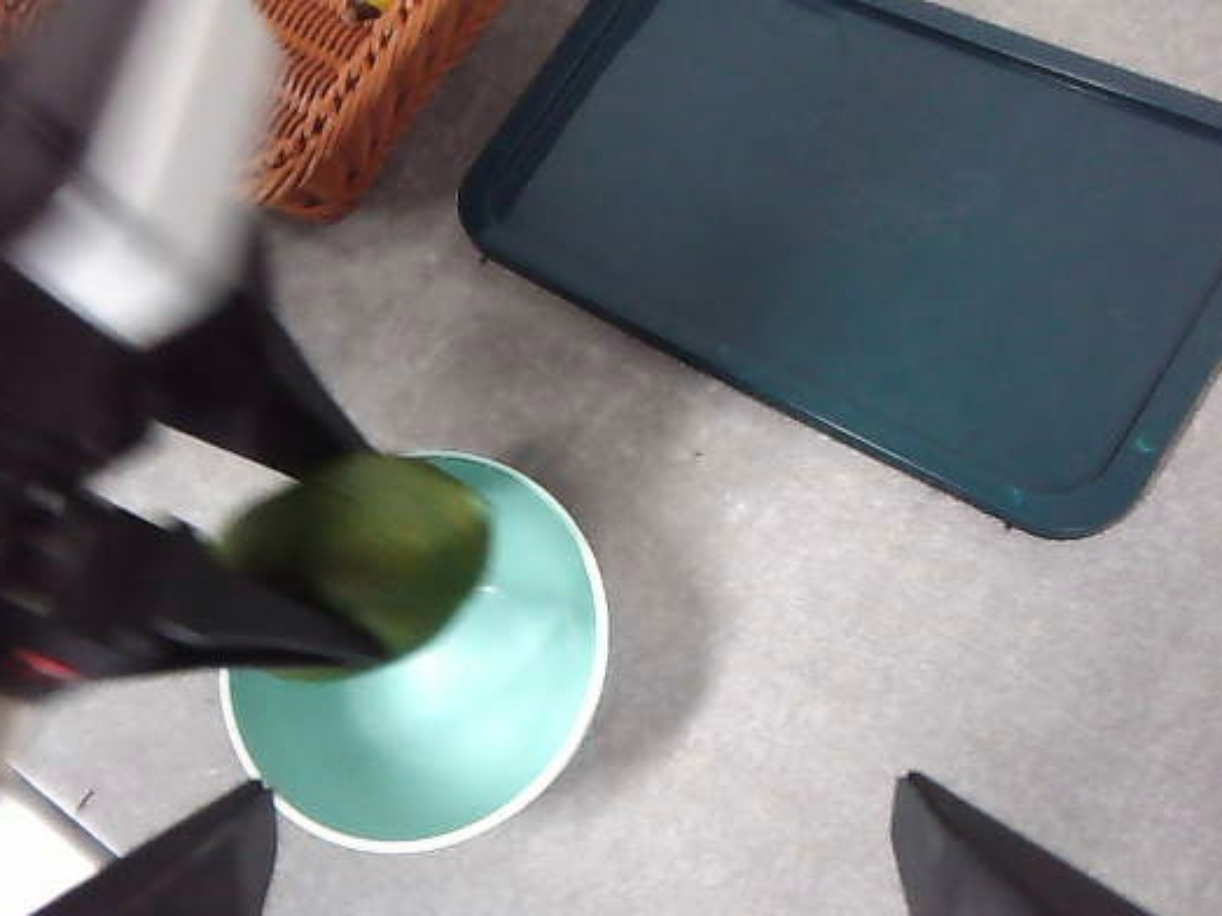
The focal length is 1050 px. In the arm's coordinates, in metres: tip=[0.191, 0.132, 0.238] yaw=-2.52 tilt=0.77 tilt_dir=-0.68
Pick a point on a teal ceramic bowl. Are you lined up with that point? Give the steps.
Teal ceramic bowl: pixel (412, 753)
Where the gripper would land if lowered straight down: (763, 905)
Gap right in the picture ≈ -0.109 m
Gap up in the picture ≈ 0.047 m
Picture right, in the arm's axes = (cos(yaw), sin(yaw)) = (cos(-2.52), sin(-2.52)) = (-0.813, -0.582)
Picture up, in the arm's axes = (-sin(yaw), cos(yaw)) = (0.582, -0.813)
Move = gap right * picture right + gap up * picture up = -0.109 * (-0.813, -0.582) + 0.047 * (0.582, -0.813) = (0.116, 0.025) m
Goal = tip + move = (0.191, 0.132) + (0.116, 0.025) = (0.307, 0.157) m
Length of the move = sqrt(0.116^2 + 0.025^2) = 0.119 m
Lined up (within 0.02 m)? 0.119 >= 0.02, so no
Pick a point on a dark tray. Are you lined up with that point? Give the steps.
Dark tray: pixel (977, 246)
Where the gripper would land if lowered straight down: (763, 905)
Gap right in the picture ≈ 0.086 m
Gap up in the picture ≈ 0.215 m
Picture right, in the arm's axes = (cos(yaw), sin(yaw)) = (cos(-2.52), sin(-2.52)) = (-0.813, -0.582)
Picture up, in the arm's axes = (-sin(yaw), cos(yaw)) = (0.582, -0.813)
Move = gap right * picture right + gap up * picture up = 0.086 * (-0.813, -0.582) + 0.215 * (0.582, -0.813) = (0.055, -0.225) m
Goal = tip + move = (0.191, 0.132) + (0.055, -0.225) = (0.246, -0.093) m
Length of the move = sqrt(0.055^2 + (-0.225)^2) = 0.232 m
Lined up (within 0.02 m)? 0.232 >= 0.02, so no
